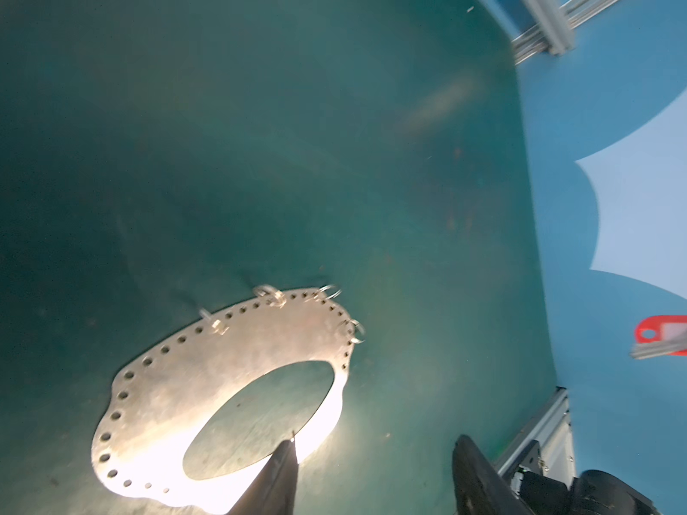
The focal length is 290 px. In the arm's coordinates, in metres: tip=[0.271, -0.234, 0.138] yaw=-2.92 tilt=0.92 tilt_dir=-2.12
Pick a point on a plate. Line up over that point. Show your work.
Plate: at (236, 356)
Where the gripper would land: (238, 391)
Error right in the picture ~ -0.001 m
Error up in the picture ~ 0.021 m
Picture right, in the arm's axes = (cos(yaw), sin(yaw)) = (cos(-2.92), sin(-2.92)) = (-0.976, -0.220)
Picture up, in the arm's axes = (-sin(yaw), cos(yaw)) = (0.220, -0.976)
Move = error right * picture right + error up * picture up = -0.001 * (-0.976, -0.220) + 0.021 * (0.220, -0.976) = (0.006, -0.020) m
Goal = tip + move = (0.271, -0.234) + (0.006, -0.020) = (0.277, -0.254) m
Length of the move = sqrt(0.006**2 + (-0.020)**2) = 0.021 m
Lined up before the move (within 0.02 m)? 0.021 >= 0.02, so no
